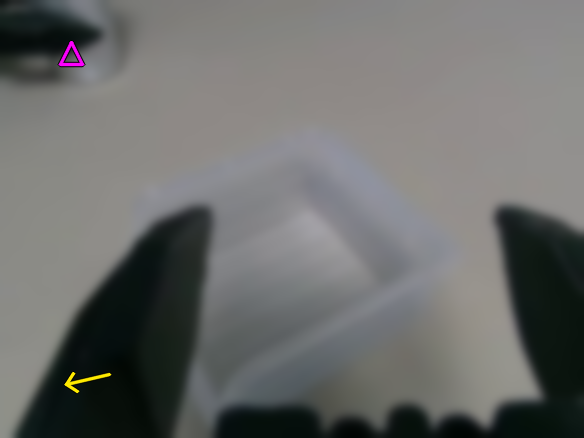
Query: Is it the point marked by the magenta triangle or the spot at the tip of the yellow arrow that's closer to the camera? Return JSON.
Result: {"answer": "spot at the tip of the yellow arrow"}
